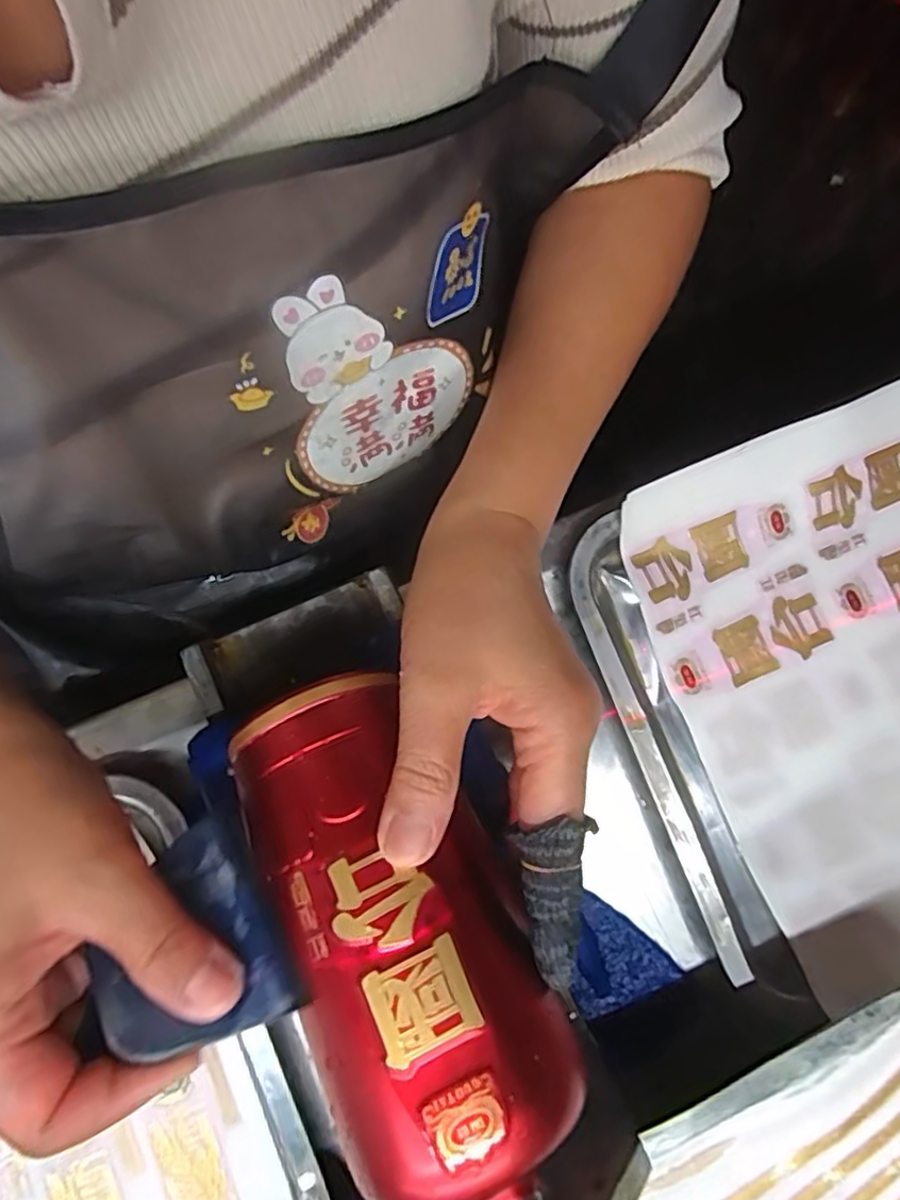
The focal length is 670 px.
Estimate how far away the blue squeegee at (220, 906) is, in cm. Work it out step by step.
Edge pixels: (197, 822), (270, 1024)
Real size ≈ 7.2 cm
Size in the image = √((270 − 197)² + (1024 − 822)²) = 215 px
Depth = focal length × real size ÷ size in the image = 670 × 7.2 ÷ 215 = 22.4 cm
